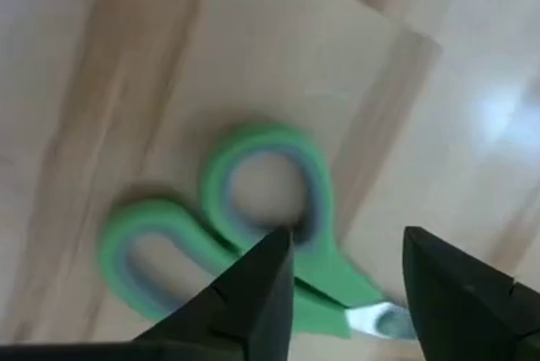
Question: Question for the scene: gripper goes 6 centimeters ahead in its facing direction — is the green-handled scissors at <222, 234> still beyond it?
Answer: no

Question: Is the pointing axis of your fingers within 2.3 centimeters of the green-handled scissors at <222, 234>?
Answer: no

